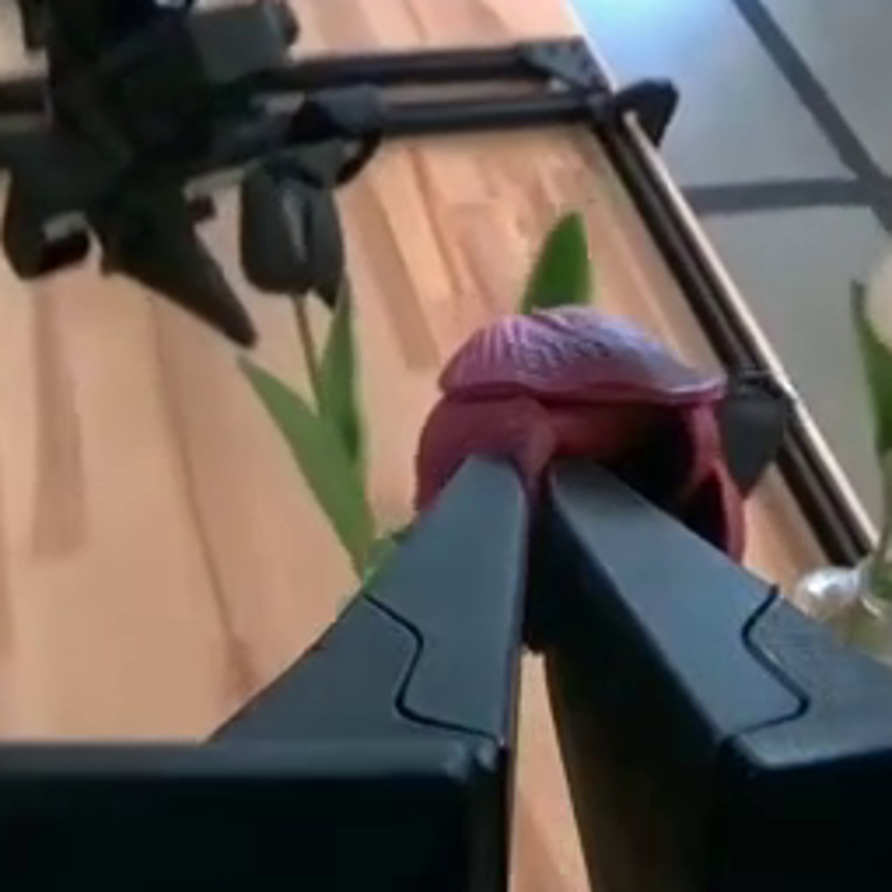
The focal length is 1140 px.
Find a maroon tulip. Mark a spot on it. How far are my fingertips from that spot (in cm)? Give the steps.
Where the fingertips would meet: at (550, 510), depth: about 10.9 cm
Maroon tulip: at (568, 386), depth: about 10.9 cm
Forward = object depth - fingertip depth = 10.9 - 10.9 = 0.0 cm
Right of the fingertips: about 0.2 cm
Down from the fingertips: about -1.2 cm
Total distance = sqrt(forward^2 + right^2 + down^2) = sqrt(0.0^2 + 0.2^2 + (-1.2)^2) = 1.2 cm
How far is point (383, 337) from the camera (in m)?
0.710
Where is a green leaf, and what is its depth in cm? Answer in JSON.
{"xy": [313, 439], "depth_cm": 39.6}
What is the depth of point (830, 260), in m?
2.076
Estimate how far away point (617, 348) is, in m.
0.113
